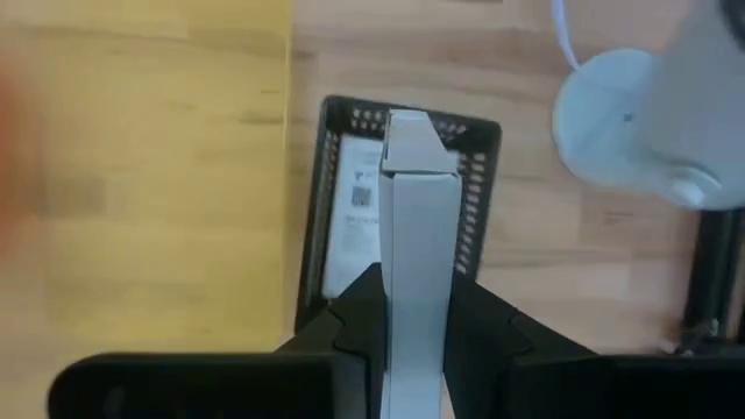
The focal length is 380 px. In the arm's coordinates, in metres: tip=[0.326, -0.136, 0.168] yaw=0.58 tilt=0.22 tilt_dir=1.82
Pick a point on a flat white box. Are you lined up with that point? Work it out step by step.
Flat white box: pixel (413, 221)
Spot straight below the gripper: (411, 275)
Error right in the picture ≈ -0.005 m
Error up in the picture ≈ 0.021 m
Picture right, in the arm's axes = (cos(yaw), sin(yaw)) = (cos(0.58), sin(0.58)) = (0.836, 0.548)
Picture up, in the arm's axes = (-sin(yaw), cos(yaw)) = (-0.548, 0.836)
Move = error right × picture right + error up × picture up = -0.005 × (0.836, 0.548) + 0.021 × (-0.548, 0.836) = (-0.016, 0.015) m
Target = tip + move = (0.326, -0.136) + (-0.016, 0.015) = (0.310, -0.121) m
Length of the move = √((-0.016)² + 0.015²) = 0.022 m
Lined up (within 0.02 m)? 0.022 ≥ 0.02, so no
